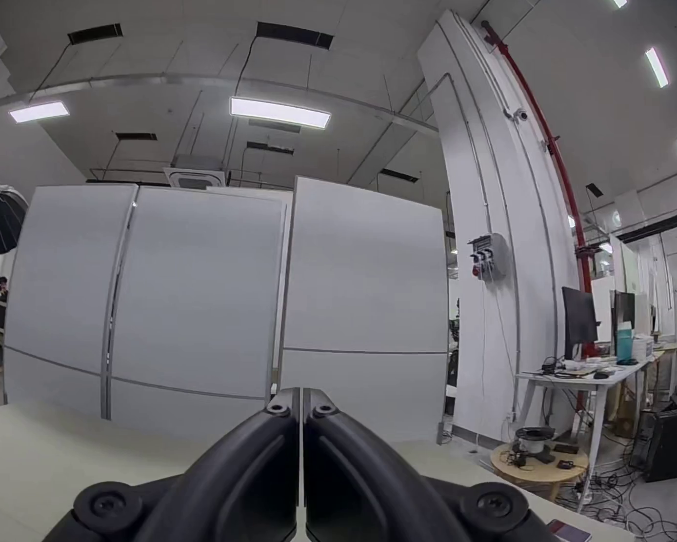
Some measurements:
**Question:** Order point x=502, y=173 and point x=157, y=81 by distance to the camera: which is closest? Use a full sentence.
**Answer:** Between point x=502, y=173 and point x=157, y=81, the one more in the foreground is point x=502, y=173.

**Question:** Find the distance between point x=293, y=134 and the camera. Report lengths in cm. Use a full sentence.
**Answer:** As far as I can tell, point x=293, y=134 is 615 centimeters from the camera.

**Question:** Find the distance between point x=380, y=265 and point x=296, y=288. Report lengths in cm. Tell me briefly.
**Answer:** The distance of point x=380, y=265 from point x=296, y=288 is about 58 centimeters.

